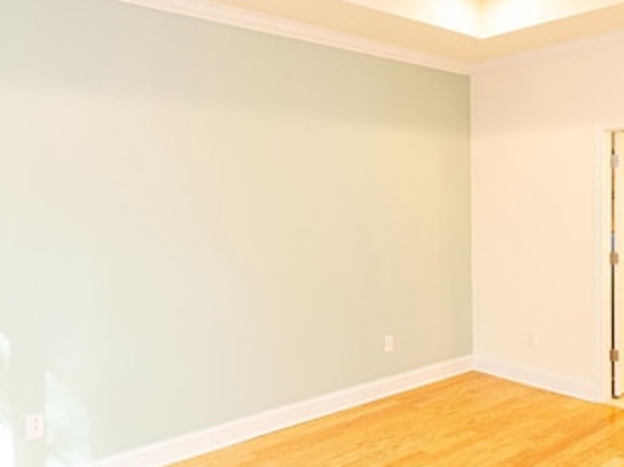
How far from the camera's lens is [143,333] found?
3607 mm

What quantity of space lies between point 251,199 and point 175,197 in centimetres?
51

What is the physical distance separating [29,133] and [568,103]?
3.63 meters

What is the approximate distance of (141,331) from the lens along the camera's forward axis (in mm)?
3601

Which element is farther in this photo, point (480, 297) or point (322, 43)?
point (480, 297)

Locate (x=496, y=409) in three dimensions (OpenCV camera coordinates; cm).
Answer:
(136, 129, 431)

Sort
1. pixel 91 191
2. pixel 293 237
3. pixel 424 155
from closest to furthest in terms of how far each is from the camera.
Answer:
pixel 91 191, pixel 293 237, pixel 424 155

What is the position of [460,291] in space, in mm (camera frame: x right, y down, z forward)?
(1313, 513, 5261)

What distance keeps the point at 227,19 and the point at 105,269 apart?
1.69m

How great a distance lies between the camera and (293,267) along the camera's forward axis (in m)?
4.23

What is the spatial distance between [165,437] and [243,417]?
523mm

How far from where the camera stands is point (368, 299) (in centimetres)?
464

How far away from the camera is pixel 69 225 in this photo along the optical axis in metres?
3.40

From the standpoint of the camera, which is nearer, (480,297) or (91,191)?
(91,191)

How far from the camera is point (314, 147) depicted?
433 cm

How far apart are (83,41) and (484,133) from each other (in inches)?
127

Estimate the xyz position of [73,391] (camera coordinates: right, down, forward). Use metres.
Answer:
(-1.26, 0.86, 3.39)

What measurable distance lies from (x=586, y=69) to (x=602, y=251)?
53.3 inches

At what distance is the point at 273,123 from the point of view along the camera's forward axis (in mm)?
4129

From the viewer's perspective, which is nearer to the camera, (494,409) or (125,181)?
(125,181)

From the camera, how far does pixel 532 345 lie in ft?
15.9

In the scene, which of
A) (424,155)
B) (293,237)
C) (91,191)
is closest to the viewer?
(91,191)

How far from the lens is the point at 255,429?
4012mm
